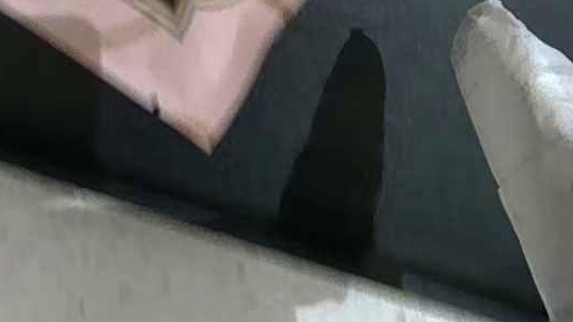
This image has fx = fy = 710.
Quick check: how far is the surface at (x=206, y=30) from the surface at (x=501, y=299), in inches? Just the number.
3.6

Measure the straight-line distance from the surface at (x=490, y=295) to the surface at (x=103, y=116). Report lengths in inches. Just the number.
3.9

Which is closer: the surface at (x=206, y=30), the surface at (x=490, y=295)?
surface at (x=206, y=30)

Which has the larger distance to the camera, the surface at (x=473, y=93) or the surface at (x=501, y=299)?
surface at (x=501, y=299)

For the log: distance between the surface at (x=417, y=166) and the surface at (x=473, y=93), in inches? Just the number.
2.0

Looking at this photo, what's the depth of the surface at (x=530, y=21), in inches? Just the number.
6.4

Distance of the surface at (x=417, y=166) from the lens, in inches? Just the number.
6.7

